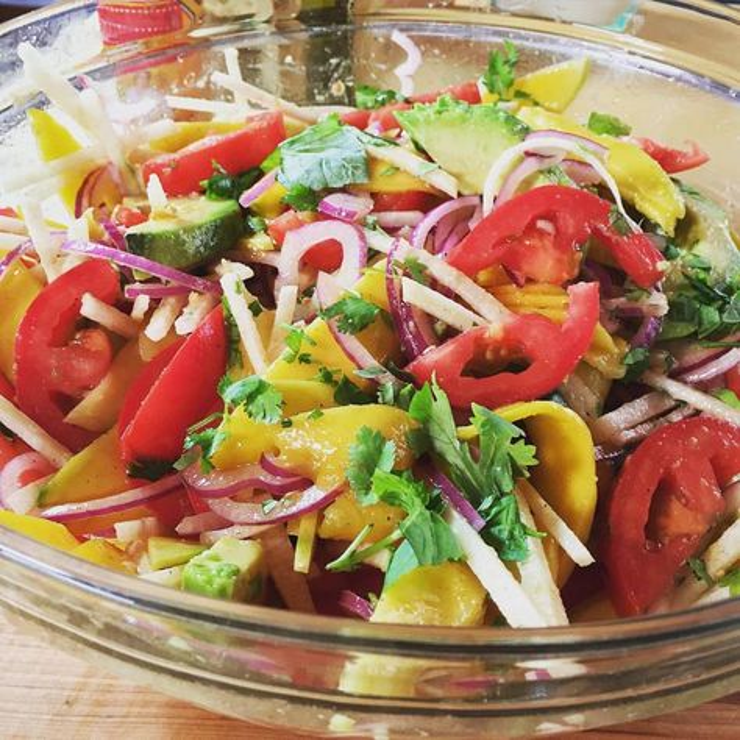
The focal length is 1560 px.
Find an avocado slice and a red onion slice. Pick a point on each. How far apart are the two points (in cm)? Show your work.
Avocado slice: at (462, 136), depth ≈ 49.9 cm
Red onion slice: at (142, 266), depth ≈ 47.4 cm
Difference across the image ≈ 10.8 cm
Depth difference = 49.9 - 47.4 = 2.5 cm
Straight-line distance = √(difference across the image² + depth difference²) = √(10.8² + 2.5²) = 11.1 cm
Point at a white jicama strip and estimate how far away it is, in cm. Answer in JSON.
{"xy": [444, 277], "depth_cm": 46.0}
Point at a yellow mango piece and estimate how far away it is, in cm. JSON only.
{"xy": [623, 169], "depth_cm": 51.1}
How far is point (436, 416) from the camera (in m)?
0.429
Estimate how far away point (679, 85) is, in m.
0.620
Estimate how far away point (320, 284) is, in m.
0.468
